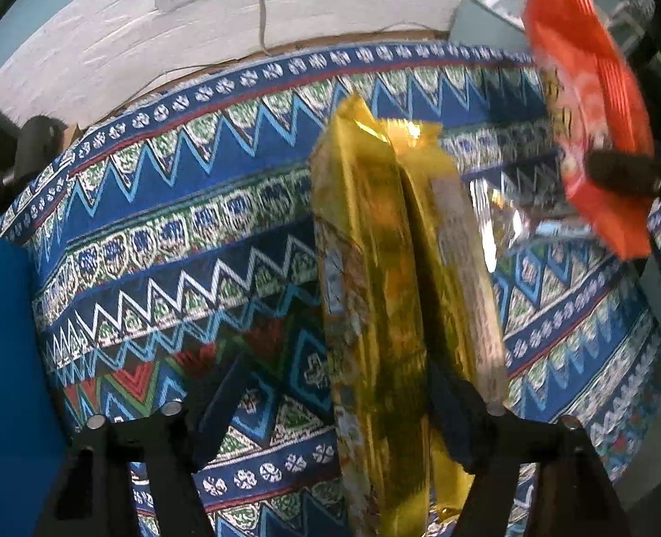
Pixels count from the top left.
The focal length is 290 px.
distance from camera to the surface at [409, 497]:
8.1 centimeters
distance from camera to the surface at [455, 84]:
15.2 centimeters
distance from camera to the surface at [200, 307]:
12.0 centimeters
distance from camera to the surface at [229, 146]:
13.3 centimeters
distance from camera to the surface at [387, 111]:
14.7 centimeters
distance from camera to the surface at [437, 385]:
9.0 centimeters
